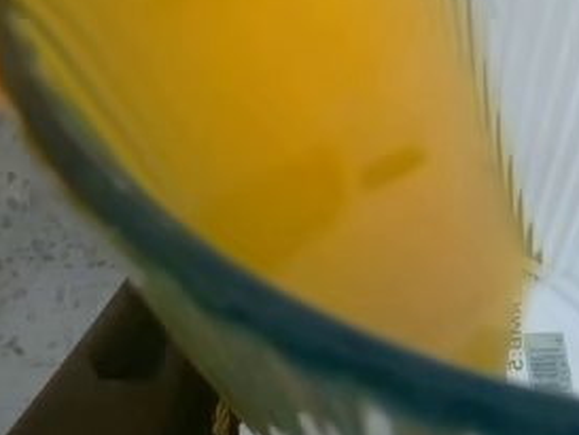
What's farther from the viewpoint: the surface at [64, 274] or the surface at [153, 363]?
The surface at [64, 274], I'd say.

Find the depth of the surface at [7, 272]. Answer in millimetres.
It's roughly 180 millimeters from the lens.

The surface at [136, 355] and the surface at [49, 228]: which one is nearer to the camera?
That would be the surface at [136, 355].

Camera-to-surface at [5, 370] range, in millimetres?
It's roughly 180 millimeters from the lens.

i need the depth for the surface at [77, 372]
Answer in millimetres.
That's 84 millimeters.

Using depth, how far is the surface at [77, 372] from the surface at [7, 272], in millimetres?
Roughly 104 millimeters.

